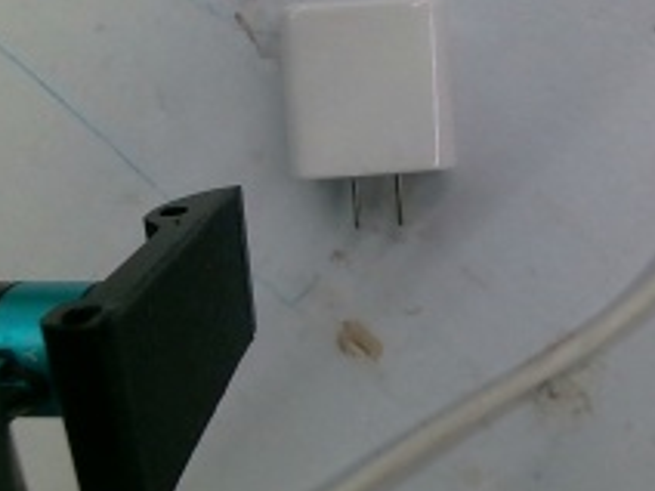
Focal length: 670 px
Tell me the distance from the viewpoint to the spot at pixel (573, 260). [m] 0.206 metres
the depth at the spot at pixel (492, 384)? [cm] 21.2 centimetres
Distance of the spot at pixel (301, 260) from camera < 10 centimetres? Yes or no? no
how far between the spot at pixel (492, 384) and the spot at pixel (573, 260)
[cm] 4.7 centimetres
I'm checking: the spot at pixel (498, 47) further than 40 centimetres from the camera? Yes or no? no
